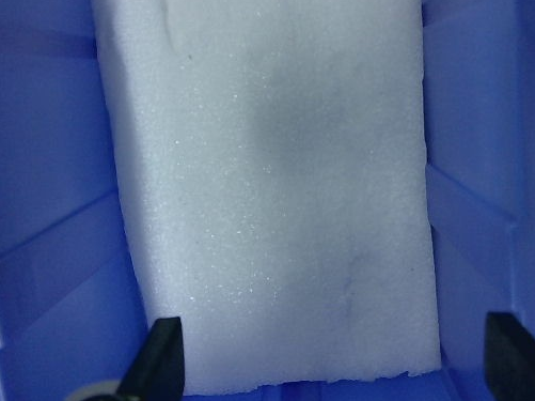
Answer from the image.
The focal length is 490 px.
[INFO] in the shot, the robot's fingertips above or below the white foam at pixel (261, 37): below
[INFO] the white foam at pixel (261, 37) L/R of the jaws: left
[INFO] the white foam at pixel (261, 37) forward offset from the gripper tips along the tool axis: 112 mm
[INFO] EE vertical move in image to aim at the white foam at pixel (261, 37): up
